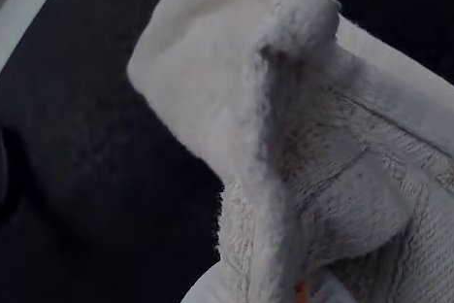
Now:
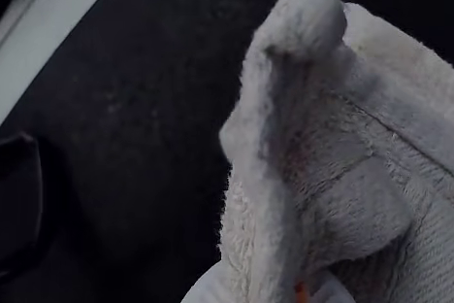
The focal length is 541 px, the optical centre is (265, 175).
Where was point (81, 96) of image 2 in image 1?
[33, 86]
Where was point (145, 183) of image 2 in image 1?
[84, 139]
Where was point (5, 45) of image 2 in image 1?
out of view
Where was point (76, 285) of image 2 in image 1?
[36, 240]
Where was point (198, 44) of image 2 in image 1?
[121, 21]
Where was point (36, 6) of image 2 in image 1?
out of view
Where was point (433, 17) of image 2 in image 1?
out of view
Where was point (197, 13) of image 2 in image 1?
out of view
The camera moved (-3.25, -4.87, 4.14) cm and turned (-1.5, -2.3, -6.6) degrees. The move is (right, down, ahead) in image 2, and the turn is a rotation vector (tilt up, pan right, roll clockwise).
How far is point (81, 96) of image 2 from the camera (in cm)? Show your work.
In image 1: (33, 86)
Lens distortion: too large to triangulate
Estimated depth ~ 36.8 cm
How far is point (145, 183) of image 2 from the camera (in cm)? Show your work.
In image 1: (84, 139)
Lens distortion: too large to triangulate
Estimated depth ~ 29.0 cm
